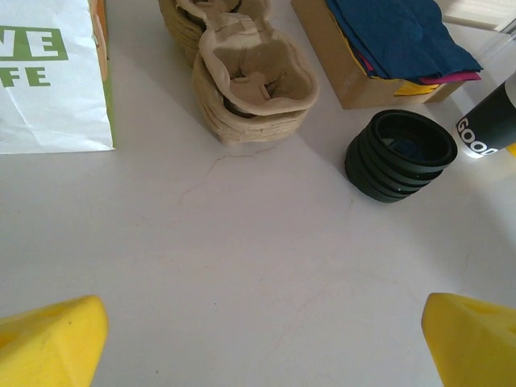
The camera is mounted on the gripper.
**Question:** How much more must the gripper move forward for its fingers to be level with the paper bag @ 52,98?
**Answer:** 152 millimeters

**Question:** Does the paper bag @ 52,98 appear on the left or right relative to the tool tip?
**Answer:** Left

